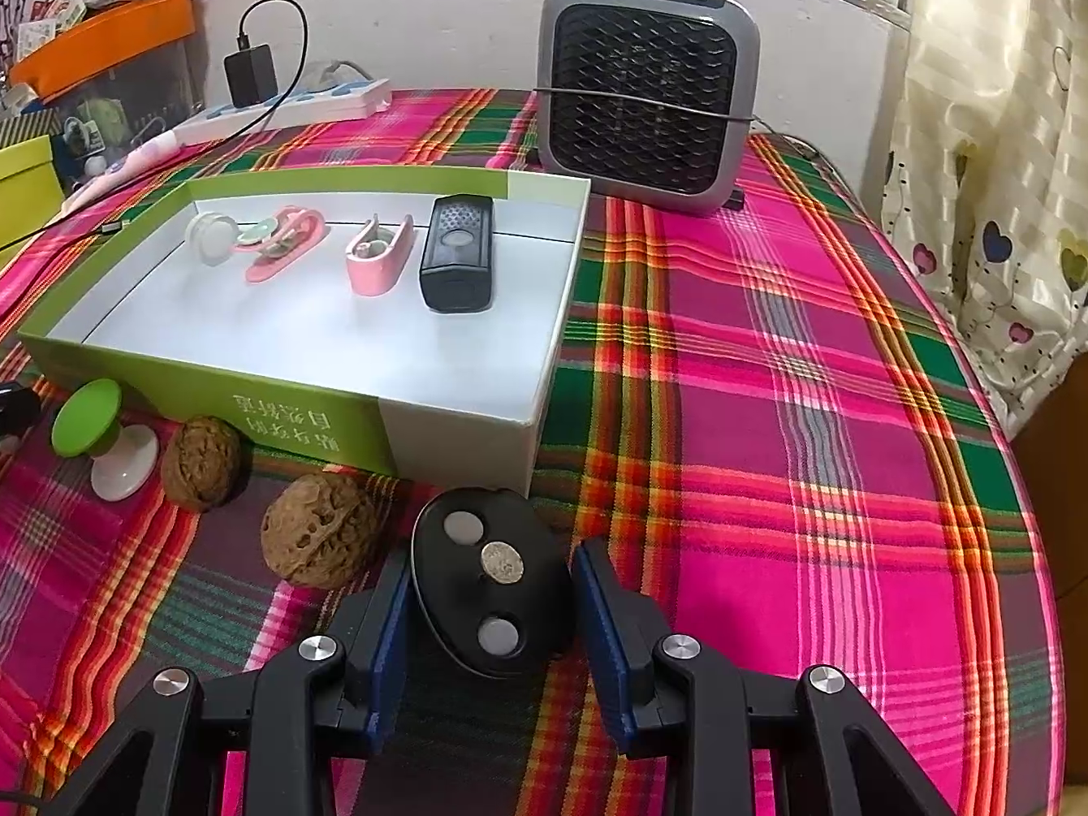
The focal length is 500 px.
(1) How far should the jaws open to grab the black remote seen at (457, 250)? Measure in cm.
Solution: approximately 2.7 cm
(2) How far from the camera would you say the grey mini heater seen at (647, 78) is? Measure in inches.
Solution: approximately 7.7 in
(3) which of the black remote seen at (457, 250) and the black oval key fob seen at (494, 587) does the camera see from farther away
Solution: the black remote
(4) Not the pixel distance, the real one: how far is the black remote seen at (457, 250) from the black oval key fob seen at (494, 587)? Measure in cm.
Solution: approximately 13.1 cm
